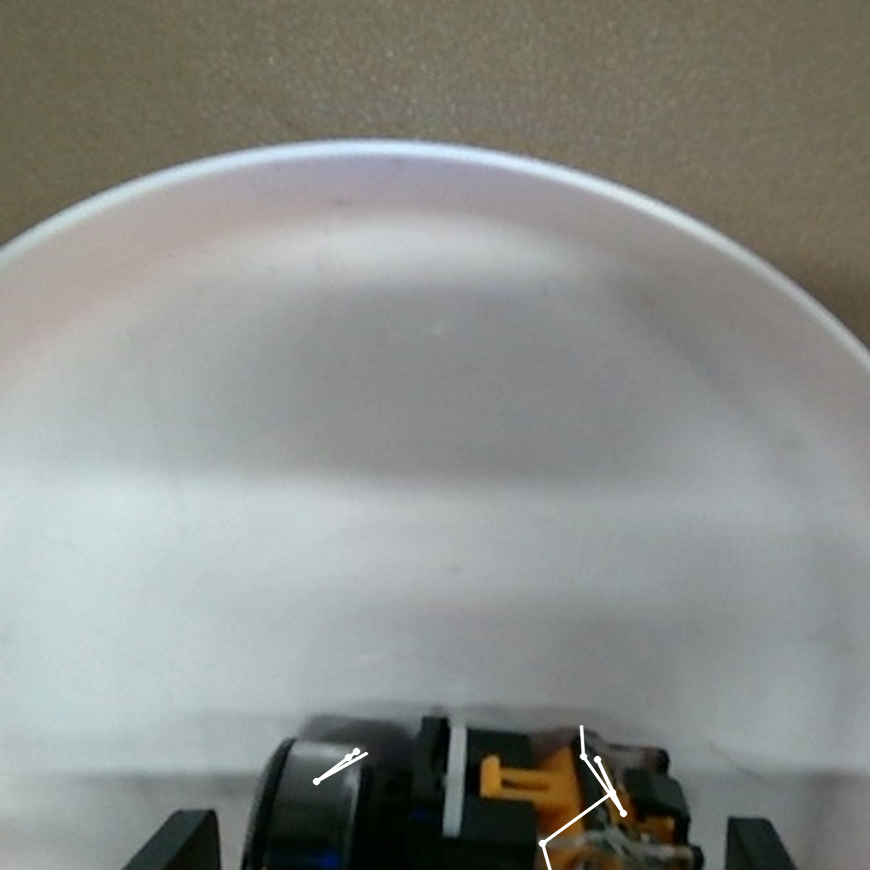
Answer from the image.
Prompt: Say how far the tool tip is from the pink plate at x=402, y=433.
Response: approx. 8.1 centimetres

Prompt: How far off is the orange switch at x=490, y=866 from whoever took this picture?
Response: approx. 12.4 centimetres

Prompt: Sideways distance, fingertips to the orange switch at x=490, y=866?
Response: right by 0.4 centimetres

